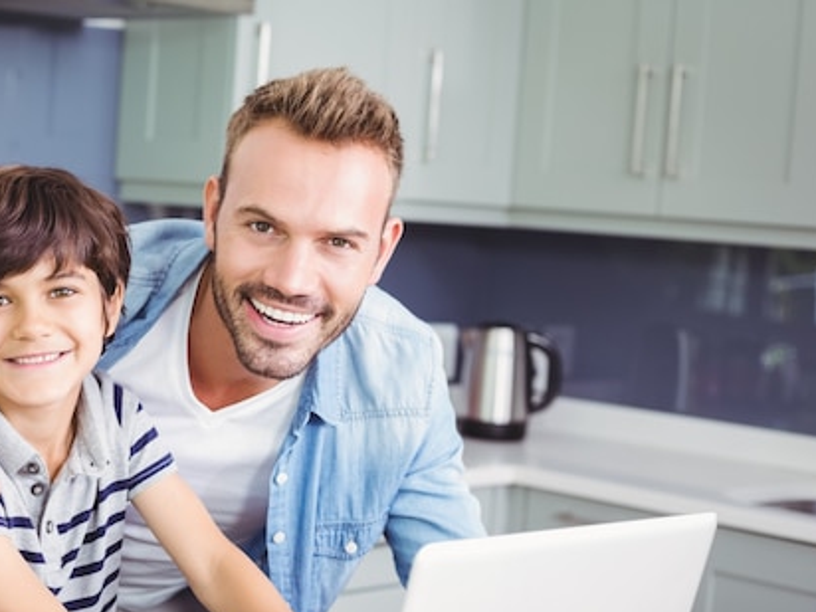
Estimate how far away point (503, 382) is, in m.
3.789
